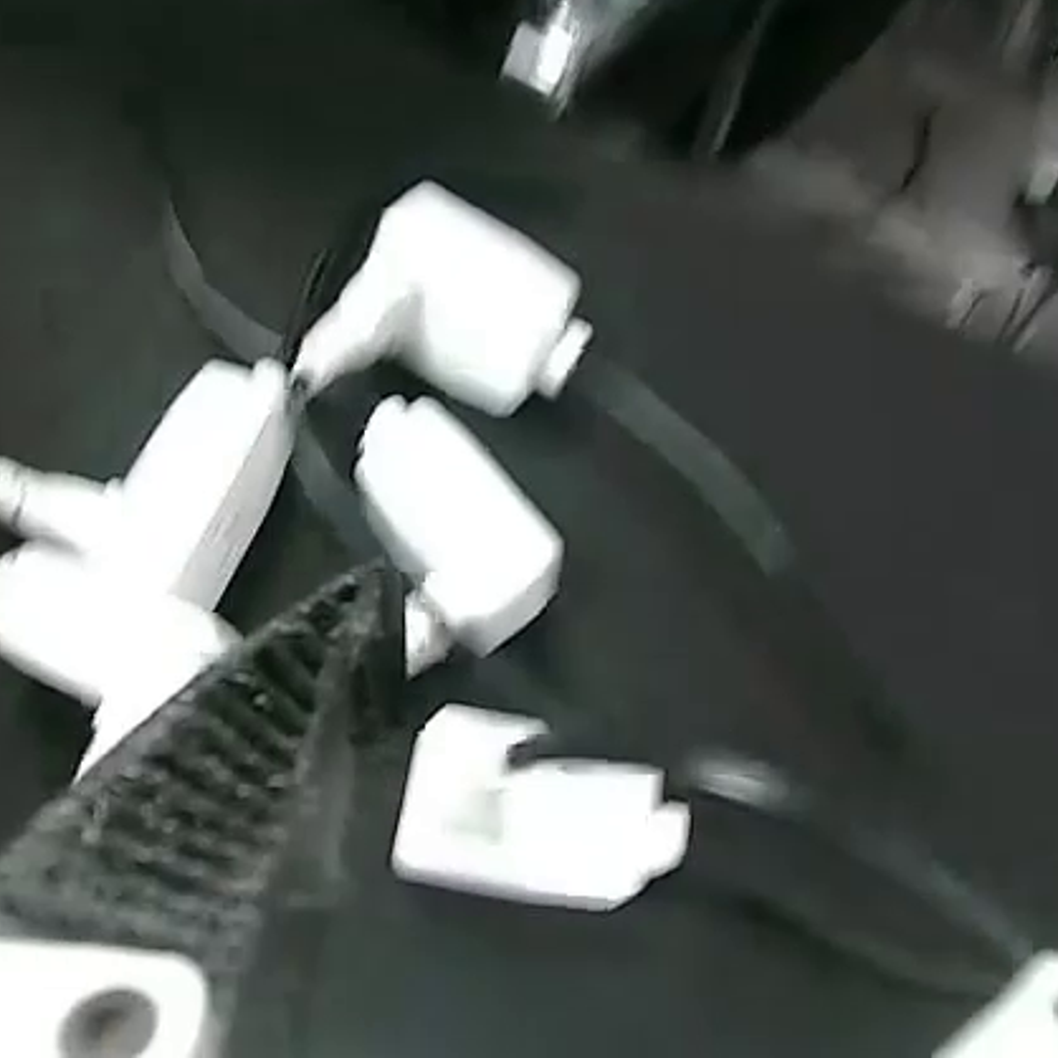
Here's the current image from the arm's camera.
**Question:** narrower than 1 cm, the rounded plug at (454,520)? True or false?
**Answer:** false

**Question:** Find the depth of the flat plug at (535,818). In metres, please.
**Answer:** That's 0.236 m.

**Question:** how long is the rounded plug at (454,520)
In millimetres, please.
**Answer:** I'd put the rounded plug at (454,520) at 57 mm.

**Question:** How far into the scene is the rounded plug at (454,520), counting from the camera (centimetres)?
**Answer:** 24.3 cm.

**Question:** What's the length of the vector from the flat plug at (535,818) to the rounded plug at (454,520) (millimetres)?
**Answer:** About 63 mm, straight-line.

